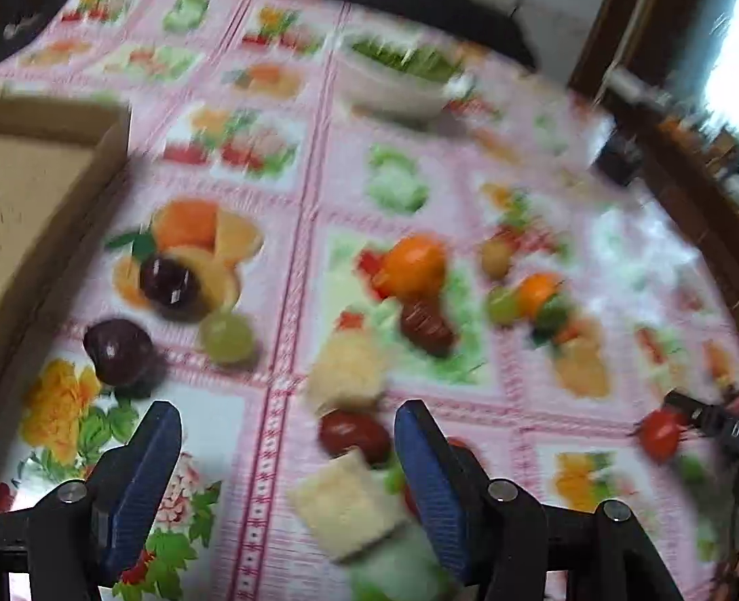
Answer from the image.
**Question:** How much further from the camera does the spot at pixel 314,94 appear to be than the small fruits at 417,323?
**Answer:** That's about 16.6 cm.

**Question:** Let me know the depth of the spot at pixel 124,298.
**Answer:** Around 17.1 cm.

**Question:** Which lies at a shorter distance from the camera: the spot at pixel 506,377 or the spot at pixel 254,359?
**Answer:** That's the spot at pixel 254,359.

